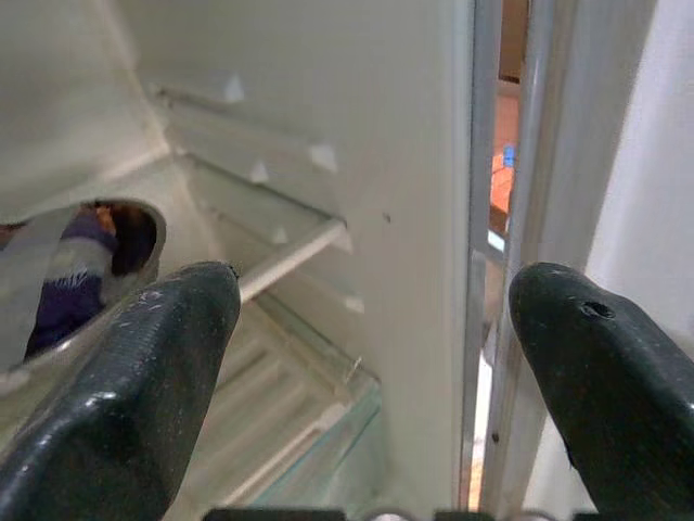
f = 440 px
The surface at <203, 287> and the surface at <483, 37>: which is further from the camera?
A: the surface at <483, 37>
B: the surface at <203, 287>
A

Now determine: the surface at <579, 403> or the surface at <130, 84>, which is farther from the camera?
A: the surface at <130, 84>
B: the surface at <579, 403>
A

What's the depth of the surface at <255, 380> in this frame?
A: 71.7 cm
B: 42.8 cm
B

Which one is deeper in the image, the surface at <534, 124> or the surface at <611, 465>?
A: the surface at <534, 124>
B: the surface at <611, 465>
A

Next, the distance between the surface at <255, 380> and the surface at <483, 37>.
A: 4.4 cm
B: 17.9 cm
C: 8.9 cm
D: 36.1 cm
D

